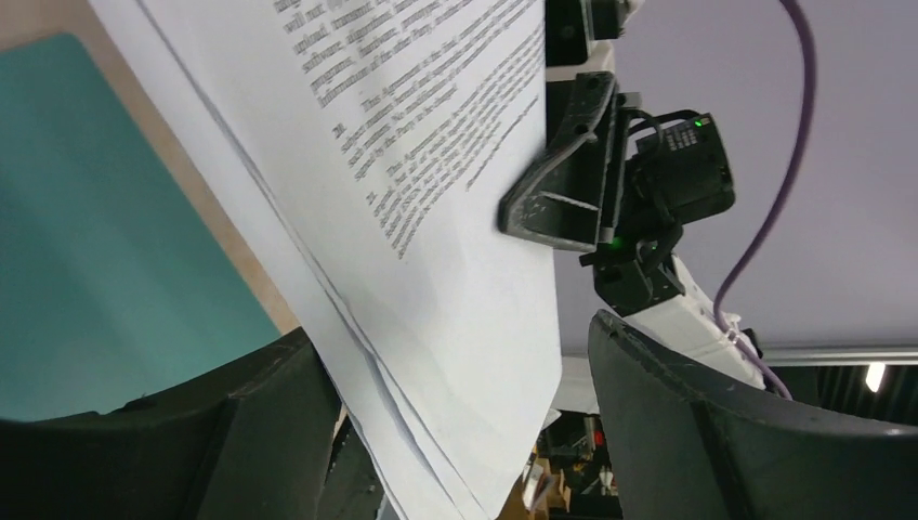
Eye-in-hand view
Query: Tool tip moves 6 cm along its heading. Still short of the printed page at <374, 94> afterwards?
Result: No.
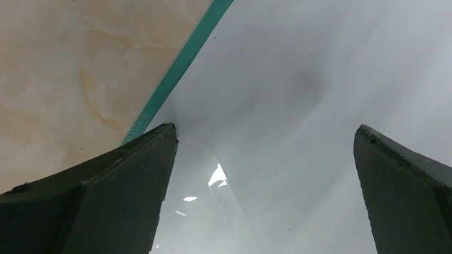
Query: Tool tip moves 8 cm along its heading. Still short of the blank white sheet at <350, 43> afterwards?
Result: No.
